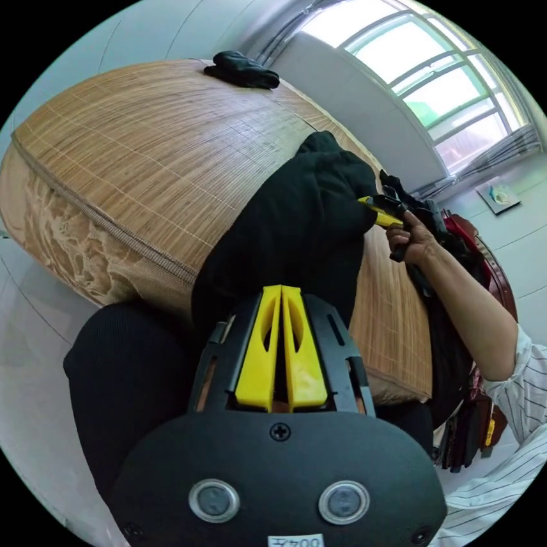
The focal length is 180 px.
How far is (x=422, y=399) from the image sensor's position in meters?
0.425

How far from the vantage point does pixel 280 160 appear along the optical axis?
1.282 ft

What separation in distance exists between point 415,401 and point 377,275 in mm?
504

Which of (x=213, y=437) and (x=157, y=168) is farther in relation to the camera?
(x=157, y=168)

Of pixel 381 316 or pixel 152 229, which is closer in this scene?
pixel 152 229

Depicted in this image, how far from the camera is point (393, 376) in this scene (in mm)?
332

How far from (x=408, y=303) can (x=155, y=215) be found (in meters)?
0.746

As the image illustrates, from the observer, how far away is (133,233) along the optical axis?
0.171 metres

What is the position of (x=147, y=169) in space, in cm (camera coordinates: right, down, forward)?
(-18.6, -15.8, 20.7)

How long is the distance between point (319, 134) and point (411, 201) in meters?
0.713

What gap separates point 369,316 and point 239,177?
380 mm

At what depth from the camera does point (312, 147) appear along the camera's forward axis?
1.605 ft

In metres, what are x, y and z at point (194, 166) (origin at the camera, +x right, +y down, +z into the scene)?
(-0.129, -0.177, 0.254)

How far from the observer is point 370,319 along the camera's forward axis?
1.158 feet

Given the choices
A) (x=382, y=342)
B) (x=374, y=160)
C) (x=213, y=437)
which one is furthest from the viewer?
(x=374, y=160)

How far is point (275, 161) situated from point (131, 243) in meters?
0.348

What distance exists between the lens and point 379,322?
371mm

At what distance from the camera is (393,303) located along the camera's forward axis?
0.453 metres

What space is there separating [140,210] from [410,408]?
86.7 cm

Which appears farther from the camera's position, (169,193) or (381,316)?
(381,316)

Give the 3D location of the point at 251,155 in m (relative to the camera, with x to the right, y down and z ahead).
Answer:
(-0.048, -0.253, 0.343)

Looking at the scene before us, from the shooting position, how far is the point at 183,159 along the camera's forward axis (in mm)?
248

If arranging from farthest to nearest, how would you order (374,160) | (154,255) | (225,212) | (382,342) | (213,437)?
(374,160)
(382,342)
(225,212)
(154,255)
(213,437)
